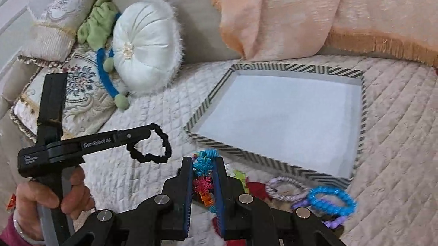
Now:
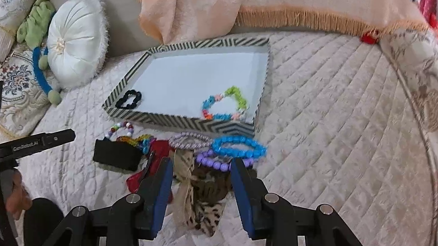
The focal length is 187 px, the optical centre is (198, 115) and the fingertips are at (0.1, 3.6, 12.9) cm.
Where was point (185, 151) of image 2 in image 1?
[283, 202]
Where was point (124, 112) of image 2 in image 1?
[211, 141]
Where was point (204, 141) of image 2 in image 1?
[299, 190]
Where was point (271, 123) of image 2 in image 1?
[362, 173]
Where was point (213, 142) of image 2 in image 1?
[309, 192]
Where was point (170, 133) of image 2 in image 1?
[263, 173]
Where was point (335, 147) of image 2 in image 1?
[409, 206]
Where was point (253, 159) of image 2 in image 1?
[345, 217]
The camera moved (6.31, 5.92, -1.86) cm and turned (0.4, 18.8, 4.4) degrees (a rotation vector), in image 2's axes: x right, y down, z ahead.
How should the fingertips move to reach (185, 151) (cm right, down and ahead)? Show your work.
Match in image 1: (283, 202)
Lens distortion: too large to triangulate
Estimated depth ~ 24.6 cm
Right of the camera = (x - centre x) * depth / focal length = (185 - 198) * 24.6 / 187 = -1.7 cm
Down from the camera = (y - centre y) * depth / focal length = (151 - 115) * 24.6 / 187 = 4.7 cm
Offset = (right, down, depth) - fingertips = (-1.7, 4.7, 24.6) - (0.1, 3.6, 12.9) = (-1.8, 1.1, 11.7) cm
Is that point where the fingertips would close? no
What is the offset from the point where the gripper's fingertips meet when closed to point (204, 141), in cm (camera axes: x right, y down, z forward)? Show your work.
Match in image 1: (299, 190)
Lens distortion: too large to triangulate
Estimated depth ~ 28.4 cm
Right of the camera = (x - centre x) * depth / focal length = (204 - 198) * 28.4 / 187 = 0.9 cm
Down from the camera = (y - centre y) * depth / focal length = (141 - 115) * 28.4 / 187 = 3.9 cm
Offset = (right, down, depth) - fingertips = (0.9, 3.9, 28.4) - (0.1, 3.6, 12.9) = (0.8, 0.3, 15.5) cm
Is that point where the fingertips would close? no
